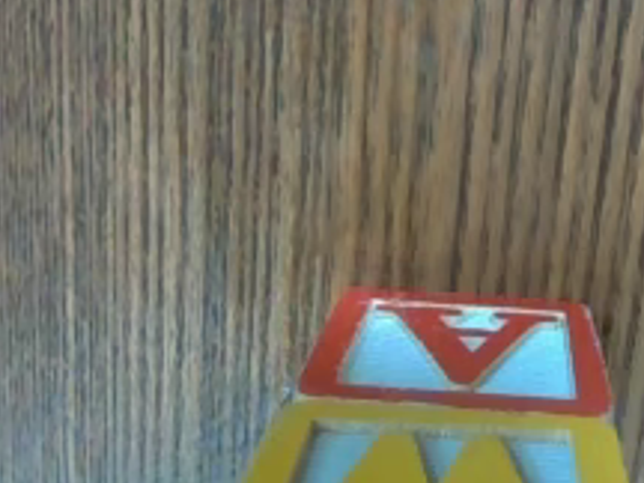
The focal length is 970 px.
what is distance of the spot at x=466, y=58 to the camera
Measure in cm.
about 10.7 centimetres
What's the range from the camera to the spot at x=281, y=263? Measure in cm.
about 12.0 centimetres
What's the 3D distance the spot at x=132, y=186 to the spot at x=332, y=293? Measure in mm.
about 27 millimetres
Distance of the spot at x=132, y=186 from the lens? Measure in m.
about 0.121 metres
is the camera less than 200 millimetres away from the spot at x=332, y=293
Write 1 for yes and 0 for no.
1
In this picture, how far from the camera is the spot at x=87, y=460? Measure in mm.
about 134 millimetres
